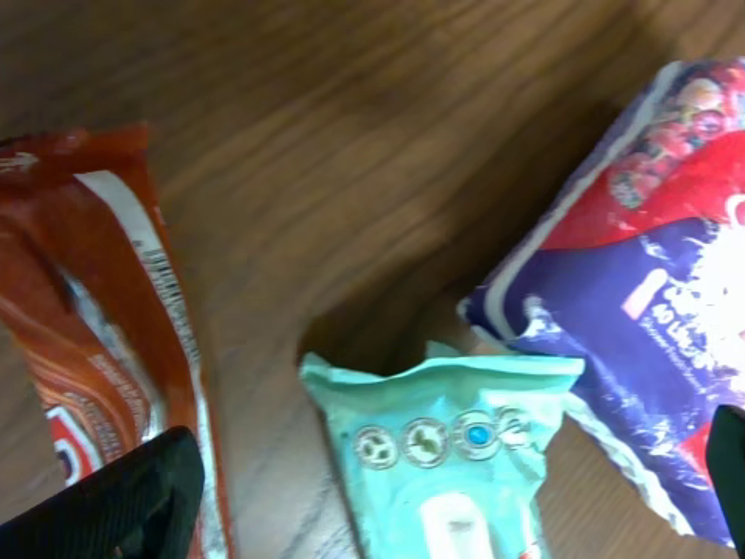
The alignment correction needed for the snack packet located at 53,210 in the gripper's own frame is 9.1 centimeters to the left and 3.7 centimeters up.
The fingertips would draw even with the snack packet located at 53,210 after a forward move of 4.1 centimeters.
